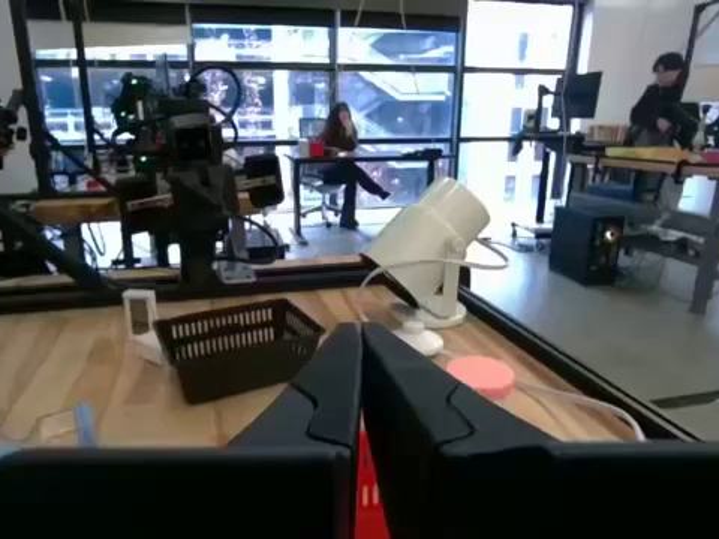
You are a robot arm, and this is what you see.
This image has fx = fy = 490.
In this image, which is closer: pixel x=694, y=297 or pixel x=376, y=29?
pixel x=694, y=297

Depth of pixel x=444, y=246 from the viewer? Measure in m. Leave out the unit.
0.60

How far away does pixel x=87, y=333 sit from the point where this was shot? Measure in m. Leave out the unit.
0.59

